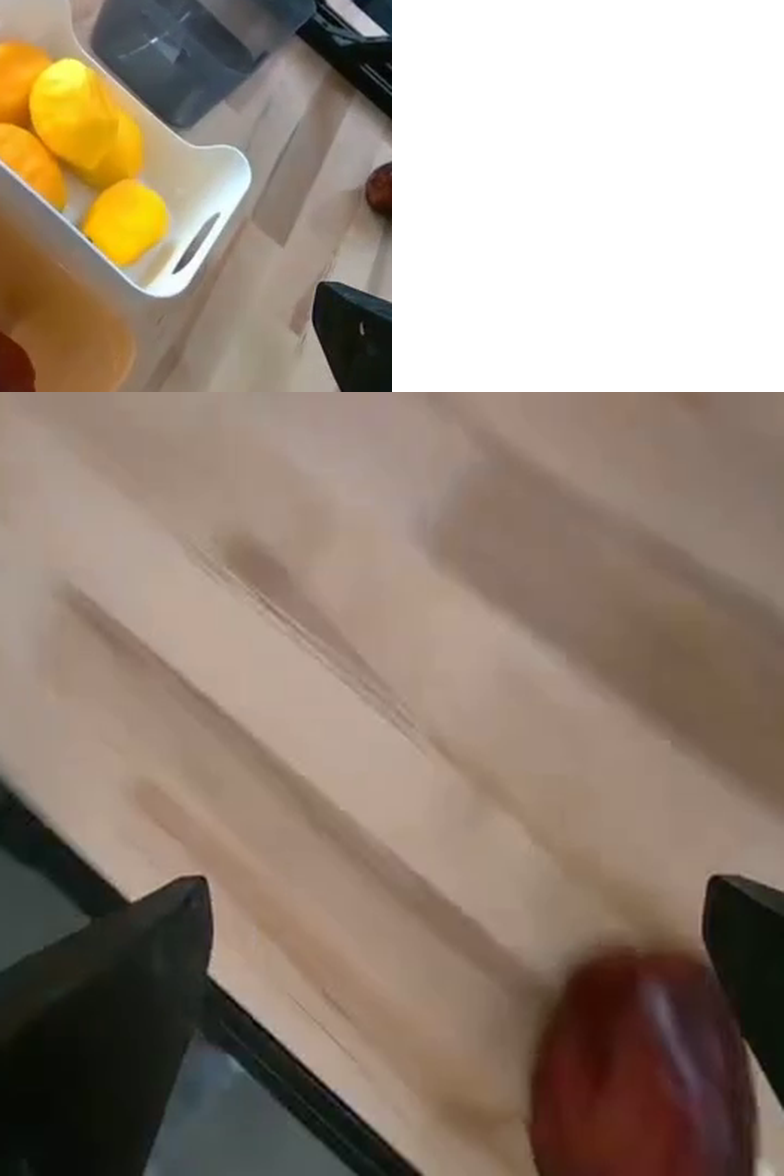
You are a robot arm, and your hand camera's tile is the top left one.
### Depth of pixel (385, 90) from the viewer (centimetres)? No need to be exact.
65 centimeters

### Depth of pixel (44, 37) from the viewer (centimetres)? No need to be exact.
32 centimeters

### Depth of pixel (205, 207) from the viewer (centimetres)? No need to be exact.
34 centimeters

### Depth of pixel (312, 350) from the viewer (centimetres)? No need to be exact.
40 centimeters

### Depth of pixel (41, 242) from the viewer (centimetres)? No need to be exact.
25 centimeters

